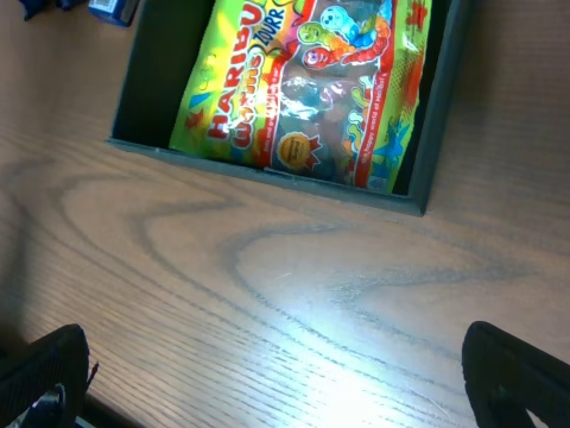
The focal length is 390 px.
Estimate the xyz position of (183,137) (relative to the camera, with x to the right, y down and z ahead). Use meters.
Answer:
(-0.081, -0.061, 0.304)

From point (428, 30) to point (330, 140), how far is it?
0.285 feet

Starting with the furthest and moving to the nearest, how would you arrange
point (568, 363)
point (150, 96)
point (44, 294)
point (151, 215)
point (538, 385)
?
point (44, 294)
point (151, 215)
point (150, 96)
point (568, 363)
point (538, 385)

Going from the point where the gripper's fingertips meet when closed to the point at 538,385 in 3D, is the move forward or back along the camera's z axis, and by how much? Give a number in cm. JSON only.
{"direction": "back", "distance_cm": 2.5}

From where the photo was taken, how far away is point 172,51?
28.6 cm

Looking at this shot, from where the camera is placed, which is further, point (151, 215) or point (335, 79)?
point (151, 215)

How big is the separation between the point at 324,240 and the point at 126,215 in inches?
7.28

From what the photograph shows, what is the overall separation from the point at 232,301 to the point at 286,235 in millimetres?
67

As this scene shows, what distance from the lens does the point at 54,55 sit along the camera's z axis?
0.397 metres

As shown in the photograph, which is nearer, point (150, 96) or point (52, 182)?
point (150, 96)

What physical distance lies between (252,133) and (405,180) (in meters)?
0.113

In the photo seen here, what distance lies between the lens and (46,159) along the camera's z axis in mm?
388

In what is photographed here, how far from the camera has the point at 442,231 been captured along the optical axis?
24.6 centimetres

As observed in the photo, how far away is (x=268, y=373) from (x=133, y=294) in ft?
0.457

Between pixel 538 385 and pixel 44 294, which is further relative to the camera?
pixel 44 294

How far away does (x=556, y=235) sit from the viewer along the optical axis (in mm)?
224

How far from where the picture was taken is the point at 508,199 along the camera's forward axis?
234mm

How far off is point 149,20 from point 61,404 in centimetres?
25.4

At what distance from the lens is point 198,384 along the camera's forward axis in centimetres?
30.1

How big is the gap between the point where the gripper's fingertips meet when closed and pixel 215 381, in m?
0.228

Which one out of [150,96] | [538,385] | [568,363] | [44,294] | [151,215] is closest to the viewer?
[538,385]

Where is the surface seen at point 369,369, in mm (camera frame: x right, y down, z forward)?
(55, 102, 255)

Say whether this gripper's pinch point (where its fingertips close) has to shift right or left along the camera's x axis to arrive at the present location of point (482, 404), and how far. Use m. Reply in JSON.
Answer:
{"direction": "right", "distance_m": 0.048}

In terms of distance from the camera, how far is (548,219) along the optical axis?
22.6 centimetres

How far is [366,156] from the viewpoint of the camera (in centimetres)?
24.1

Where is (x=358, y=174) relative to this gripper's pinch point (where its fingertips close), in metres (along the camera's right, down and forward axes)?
(0.050, -0.059, 0.150)

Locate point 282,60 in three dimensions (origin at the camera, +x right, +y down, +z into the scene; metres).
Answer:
(-0.002, -0.107, 0.268)
